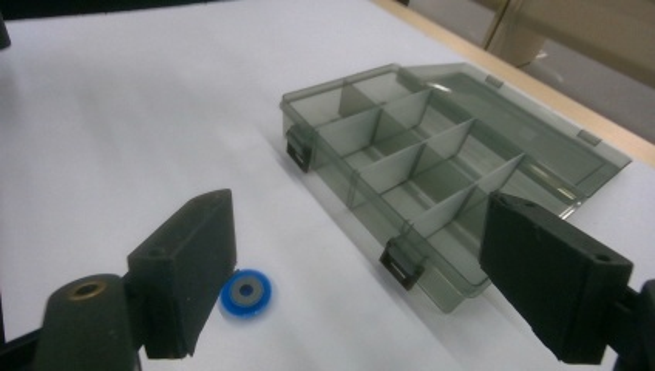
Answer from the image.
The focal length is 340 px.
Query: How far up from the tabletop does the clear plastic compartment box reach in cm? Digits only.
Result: 4.4
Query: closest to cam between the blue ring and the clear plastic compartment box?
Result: blue ring
